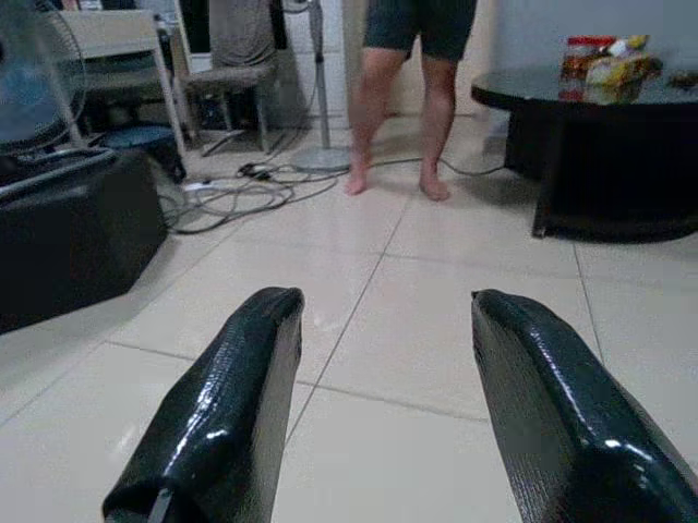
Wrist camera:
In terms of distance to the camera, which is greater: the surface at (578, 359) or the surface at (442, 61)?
The surface at (442, 61), by depth.

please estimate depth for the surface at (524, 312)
The surface at (524, 312) sits about 8.2 centimetres away.

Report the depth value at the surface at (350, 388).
The surface at (350, 388) sits about 89.3 centimetres away.

